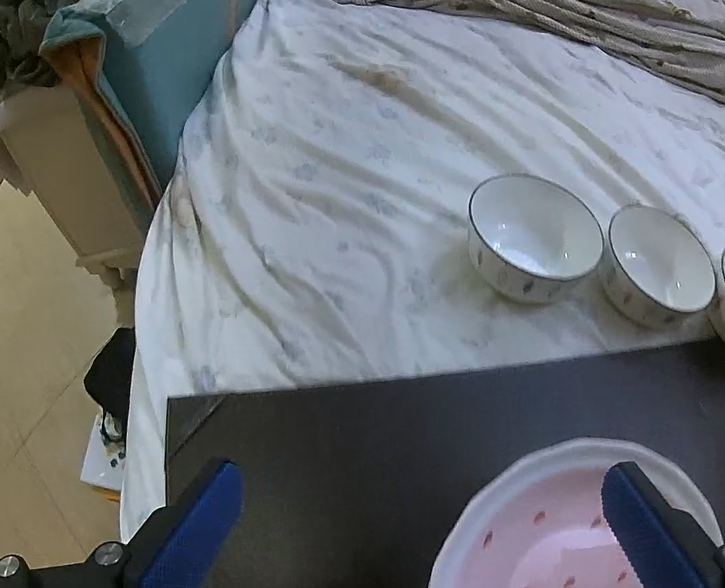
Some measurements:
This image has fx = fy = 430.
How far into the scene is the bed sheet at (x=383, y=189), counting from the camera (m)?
0.396

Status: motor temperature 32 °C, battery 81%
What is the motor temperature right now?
32 °C

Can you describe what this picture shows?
A gripper with blue pads reaches over a pink dish with a white rim on a dark board, with white patterned bowls nearby on a pale floral sheet.

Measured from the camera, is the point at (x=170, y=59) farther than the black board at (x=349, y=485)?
Yes.

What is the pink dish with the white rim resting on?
The dark board

